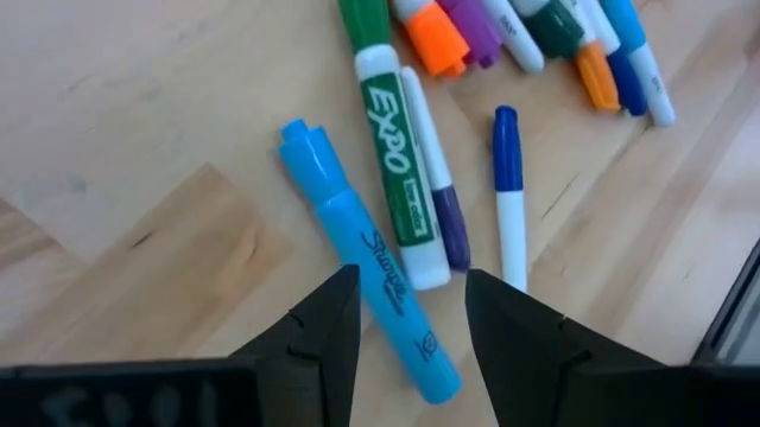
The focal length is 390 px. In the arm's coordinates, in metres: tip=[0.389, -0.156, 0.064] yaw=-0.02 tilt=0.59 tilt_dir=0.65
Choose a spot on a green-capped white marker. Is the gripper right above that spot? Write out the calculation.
Green-capped white marker: at (423, 279)
Where the gripper would land: (371, 271)
Offset right in the image ≈ 0.022 m
Offset up in the image ≈ -0.005 m
Image right, in the arm's axes = (cos(yaw), sin(yaw)) = (cos(-0.02), sin(-0.02)) = (1.000, -0.020)
Image up, in the arm's axes = (-sin(yaw), cos(yaw)) = (0.020, 1.000)
Move = offset right × image right + offset up × image up = 0.022 × (1.000, -0.020) + (-0.005) × (0.020, 1.000) = (0.022, -0.005) m
Goal = tip + move = (0.389, -0.156) + (0.022, -0.005) = (0.411, -0.161) m
Distance to move = √(0.022² + (-0.005)²) = 0.023 m
Lined up (within 0.02 m)? 0.023 ≥ 0.02, so no
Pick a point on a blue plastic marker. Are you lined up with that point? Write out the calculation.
Blue plastic marker: at (306, 153)
Where the gripper would land: (371, 271)
Offset right in the image ≈ -0.023 m
Offset up in the image ≈ 0.040 m
Image right, in the arm's axes = (cos(yaw), sin(yaw)) = (cos(-0.02), sin(-0.02)) = (1.000, -0.020)
Image up, in the arm's axes = (-sin(yaw), cos(yaw)) = (0.020, 1.000)
Move = offset right × image right + offset up × image up = -0.023 × (1.000, -0.020) + 0.040 × (0.020, 1.000) = (-0.022, 0.040) m
Goal = tip + move = (0.389, -0.156) + (-0.022, 0.040) = (0.367, -0.116) m
Distance to move = √((-0.022)² + 0.040²) = 0.046 m
Lined up (within 0.02 m)? 0.046 ≥ 0.02, so no
